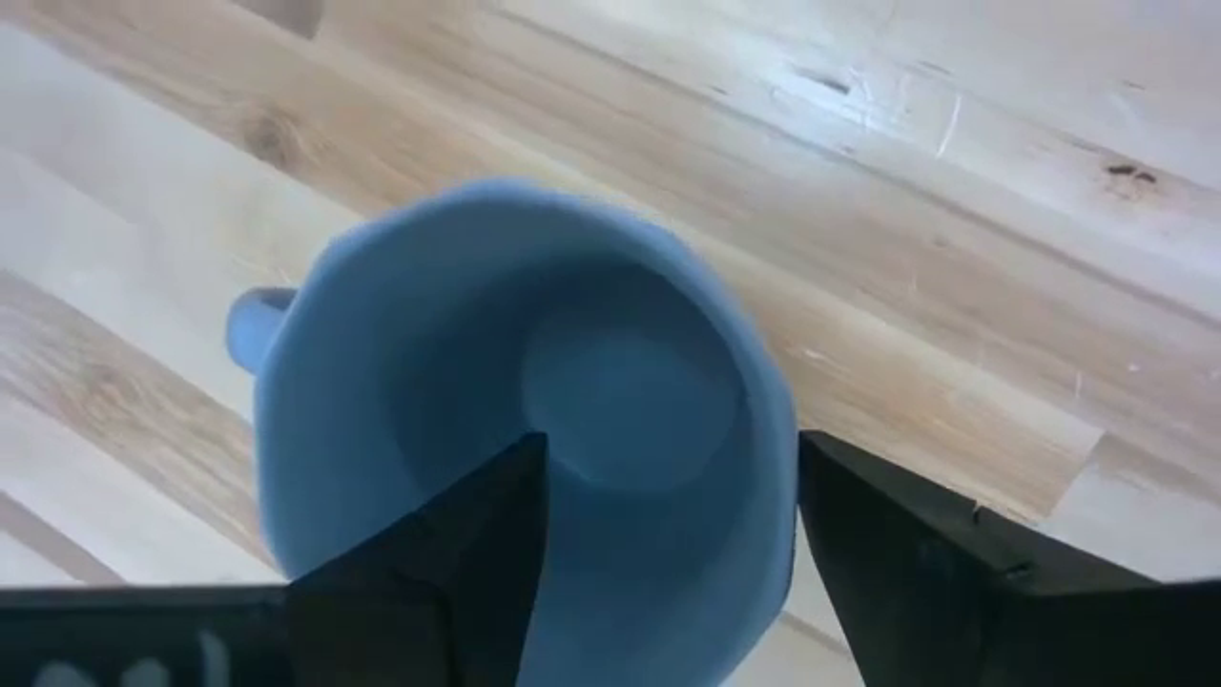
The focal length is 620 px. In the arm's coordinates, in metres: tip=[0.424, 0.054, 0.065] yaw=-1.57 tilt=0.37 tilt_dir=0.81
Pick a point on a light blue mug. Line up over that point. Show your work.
Light blue mug: at (506, 313)
Where the gripper would land: (712, 395)
Error right in the image: about -0.048 m
Error up in the image: about 0.022 m
Image right, in the arm's axes = (cos(yaw), sin(yaw)) = (cos(-1.57), sin(-1.57)) = (0.001, -1.000)
Image up, in the arm's axes = (-sin(yaw), cos(yaw)) = (1.000, 0.001)
Move = error right * image right + error up * image up = -0.048 * (0.001, -1.000) + 0.022 * (1.000, 0.001) = (0.022, 0.048) m
New position = tip + move = (0.424, 0.054) + (0.022, 0.048) = (0.446, 0.102) m
Length of the move = sqrt(0.022^2 + 0.048^2) = 0.053 m
Lined up before the move (within 0.02 m)? 0.053 >= 0.02, so no
